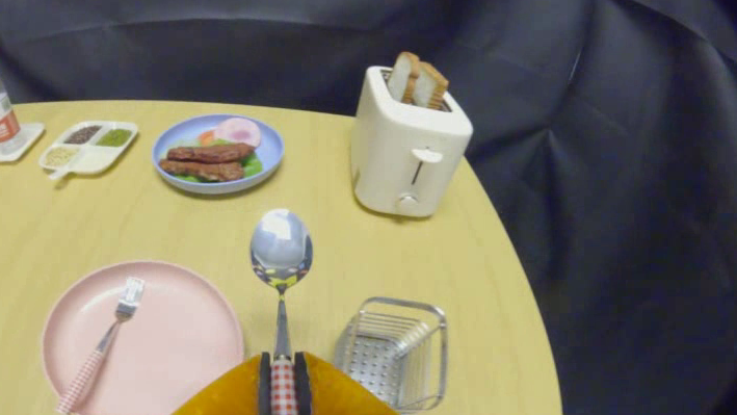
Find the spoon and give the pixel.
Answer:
(282, 250)

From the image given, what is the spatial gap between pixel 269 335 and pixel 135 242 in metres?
0.202

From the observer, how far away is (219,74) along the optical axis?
25.16 inches

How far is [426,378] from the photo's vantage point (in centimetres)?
28.1

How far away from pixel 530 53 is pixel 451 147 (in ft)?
1.975

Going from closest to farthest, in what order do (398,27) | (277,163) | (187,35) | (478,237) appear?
1. (277,163)
2. (478,237)
3. (187,35)
4. (398,27)

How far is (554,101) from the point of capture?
795 mm

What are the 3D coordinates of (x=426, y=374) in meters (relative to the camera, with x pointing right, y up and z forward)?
(0.066, -0.182, 0.283)

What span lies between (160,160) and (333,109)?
0.457 m

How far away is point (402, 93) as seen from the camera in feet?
1.409

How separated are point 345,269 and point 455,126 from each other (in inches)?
9.22

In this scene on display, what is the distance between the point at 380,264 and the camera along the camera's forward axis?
15.87 inches

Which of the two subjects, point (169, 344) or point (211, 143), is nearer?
point (169, 344)

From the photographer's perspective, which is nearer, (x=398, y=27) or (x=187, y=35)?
(x=187, y=35)

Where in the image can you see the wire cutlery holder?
(398, 351)

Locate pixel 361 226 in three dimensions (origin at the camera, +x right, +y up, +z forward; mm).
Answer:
(-9, -28, 447)

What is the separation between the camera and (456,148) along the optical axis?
398 millimetres

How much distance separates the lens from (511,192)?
0.994m

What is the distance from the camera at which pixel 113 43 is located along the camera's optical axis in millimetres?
504
